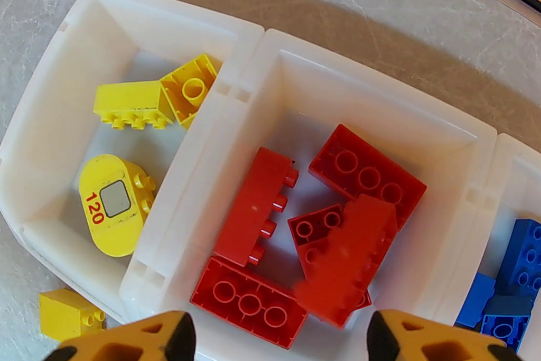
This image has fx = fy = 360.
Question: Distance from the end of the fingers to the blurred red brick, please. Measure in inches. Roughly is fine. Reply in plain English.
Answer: I'd put it at 4 inches.

